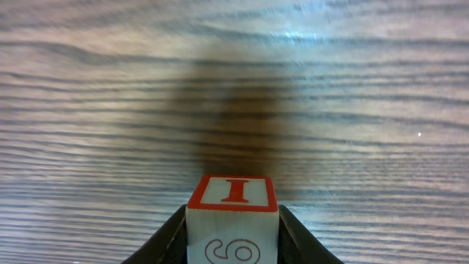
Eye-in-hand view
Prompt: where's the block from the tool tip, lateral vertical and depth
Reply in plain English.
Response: Reaching the block means the fingers travel 0 millimetres to the right, 15 millimetres up and 11 millimetres back.

